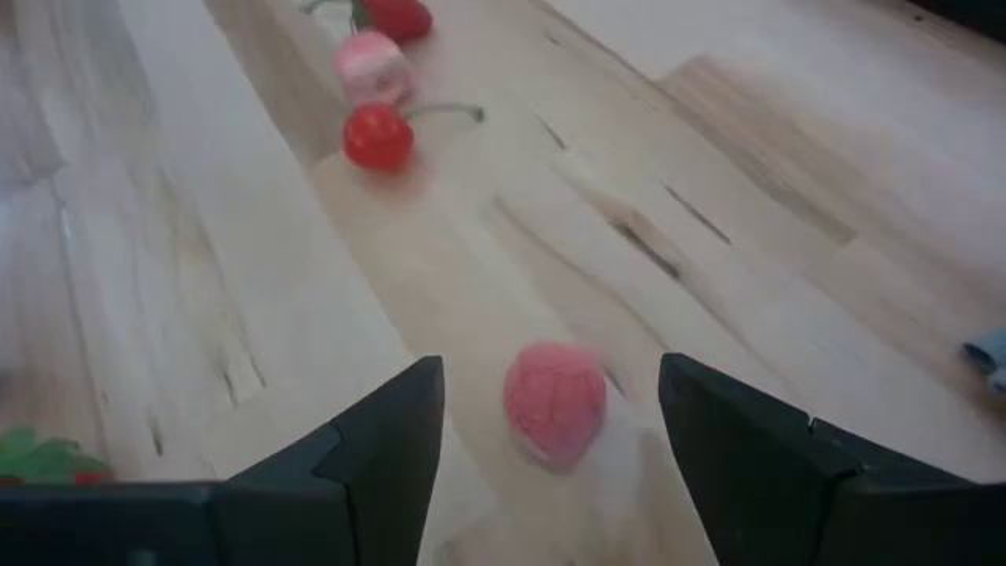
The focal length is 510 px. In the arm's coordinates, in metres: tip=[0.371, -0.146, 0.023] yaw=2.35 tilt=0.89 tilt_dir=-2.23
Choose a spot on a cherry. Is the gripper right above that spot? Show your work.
Cherry: pixel (379, 135)
Spot straight below the gripper: (560, 397)
Error right in the picture ≈ -0.060 m
Error up in the picture ≈ 0.099 m
Picture right, in the arm's axes = (cos(yaw), sin(yaw)) = (cos(2.35), sin(2.35)) = (-0.703, 0.711)
Picture up, in the arm's axes = (-sin(yaw), cos(yaw)) = (-0.711, -0.703)
Move = error right × picture right + error up × picture up = -0.060 × (-0.703, 0.711) + 0.099 × (-0.711, -0.703) = (-0.028, -0.112) m
New position = tip + move = (0.371, -0.146) + (-0.028, -0.112) = (0.343, -0.258) m
Length of the move = √((-0.028)² + (-0.112)²) = 0.115 m
Lined up (within 0.02 m)? 0.115 ≥ 0.02, so no
